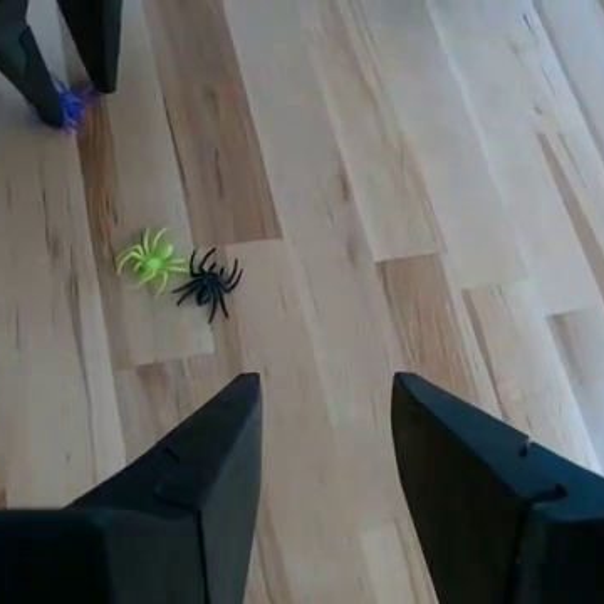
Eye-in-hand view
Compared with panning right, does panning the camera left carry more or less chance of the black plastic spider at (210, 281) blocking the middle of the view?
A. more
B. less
A. more
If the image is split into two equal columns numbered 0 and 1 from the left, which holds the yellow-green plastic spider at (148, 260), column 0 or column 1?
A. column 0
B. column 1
A. column 0
